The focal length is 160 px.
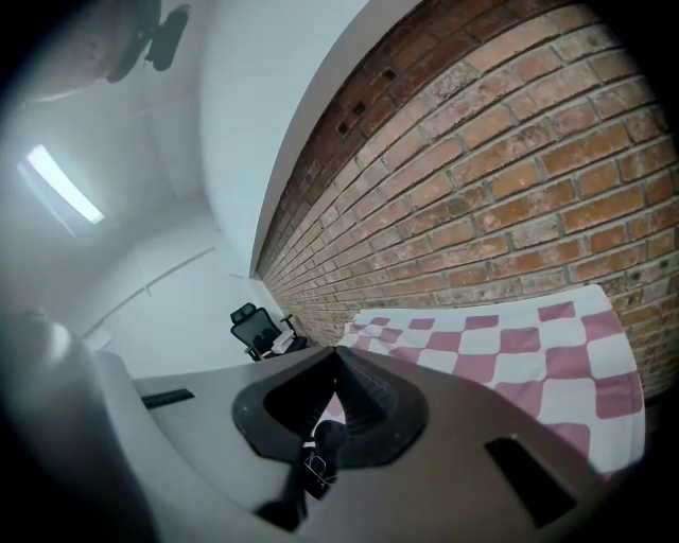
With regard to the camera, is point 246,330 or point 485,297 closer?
point 485,297

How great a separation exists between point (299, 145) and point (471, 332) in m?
0.721

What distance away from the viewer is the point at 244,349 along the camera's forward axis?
6.501ft

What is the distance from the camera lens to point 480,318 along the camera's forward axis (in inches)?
12.65

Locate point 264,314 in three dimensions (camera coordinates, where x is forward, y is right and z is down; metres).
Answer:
(1.930, -0.987, 0.574)

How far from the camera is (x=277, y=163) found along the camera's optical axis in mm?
461

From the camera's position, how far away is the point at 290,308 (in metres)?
1.801

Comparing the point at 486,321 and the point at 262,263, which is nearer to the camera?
the point at 486,321

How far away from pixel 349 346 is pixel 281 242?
2.633ft

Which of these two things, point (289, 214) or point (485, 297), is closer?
point (485, 297)

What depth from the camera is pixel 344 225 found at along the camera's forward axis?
22.77 inches

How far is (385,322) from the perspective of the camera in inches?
22.60

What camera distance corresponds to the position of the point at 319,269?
2.826 feet

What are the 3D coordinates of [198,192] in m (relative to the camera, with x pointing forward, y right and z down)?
(1.968, -2.327, -1.279)

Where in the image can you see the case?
(319, 457)

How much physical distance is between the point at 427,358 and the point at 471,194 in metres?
0.384

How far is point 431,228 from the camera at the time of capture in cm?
37.3

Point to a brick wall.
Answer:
(508, 147)

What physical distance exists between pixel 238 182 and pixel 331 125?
65.6cm
